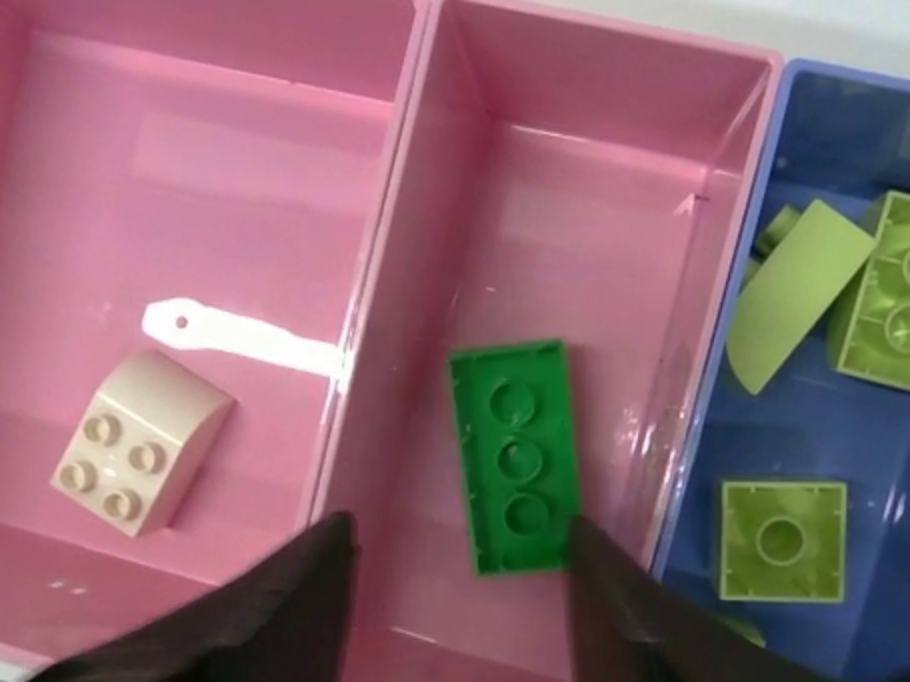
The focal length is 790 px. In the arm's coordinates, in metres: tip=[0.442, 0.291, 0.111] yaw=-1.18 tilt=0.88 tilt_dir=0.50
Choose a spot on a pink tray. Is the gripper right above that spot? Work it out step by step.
Pink tray: pixel (579, 151)
Spot straight below the gripper: (498, 507)
Offset right in the picture ≈ 0.021 m
Offset up in the picture ≈ 0.102 m
Picture right, in the arm's axes = (cos(yaw), sin(yaw)) = (cos(-1.18), sin(-1.18)) = (0.381, -0.925)
Picture up, in the arm's axes = (-sin(yaw), cos(yaw)) = (0.925, 0.381)
Move = offset right * picture right + offset up * picture up = 0.021 * (0.381, -0.925) + 0.102 * (0.925, 0.381) = (0.102, 0.019) m
Target = tip + move = (0.442, 0.291) + (0.102, 0.019) = (0.544, 0.310) m
Distance to move = sqrt(0.102^2 + 0.019^2) = 0.104 m
Lined up (within 0.02 m)? 0.104 >= 0.02, so no
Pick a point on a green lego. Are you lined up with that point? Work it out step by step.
Green lego: pixel (513, 399)
Spot straight below the gripper: (498, 507)
Offset right in the picture ≈ 0.004 m
Offset up in the picture ≈ 0.029 m
Picture right, in the arm's axes = (cos(yaw), sin(yaw)) = (cos(-1.18), sin(-1.18)) = (0.381, -0.925)
Picture up, in the arm's axes = (-sin(yaw), cos(yaw)) = (0.925, 0.381)
Move = offset right * picture right + offset up * picture up = 0.004 * (0.381, -0.925) + 0.029 * (0.925, 0.381) = (0.028, 0.007) m
Target = tip + move = (0.442, 0.291) + (0.028, 0.007) = (0.470, 0.298) m
Distance to move = sqrt(0.028^2 + 0.007^2) = 0.029 m
Lined up (within 0.02 m)? 0.029 >= 0.02, so no
